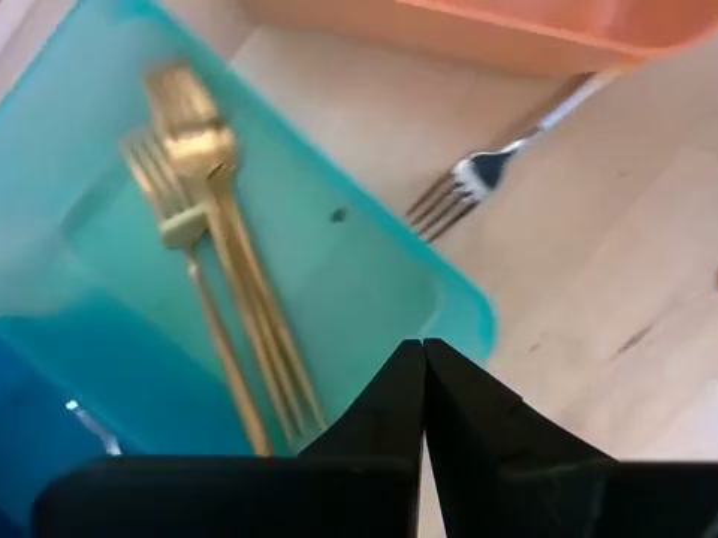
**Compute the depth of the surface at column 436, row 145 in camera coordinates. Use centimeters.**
~23.0 cm.

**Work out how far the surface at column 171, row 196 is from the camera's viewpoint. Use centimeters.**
~23.0 cm.

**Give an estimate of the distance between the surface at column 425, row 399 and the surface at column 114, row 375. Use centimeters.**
~18.8 cm.

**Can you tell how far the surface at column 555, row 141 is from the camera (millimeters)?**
~229 mm.

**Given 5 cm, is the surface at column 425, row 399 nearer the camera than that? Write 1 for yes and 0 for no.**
0

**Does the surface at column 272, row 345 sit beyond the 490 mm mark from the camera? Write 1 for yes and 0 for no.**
0

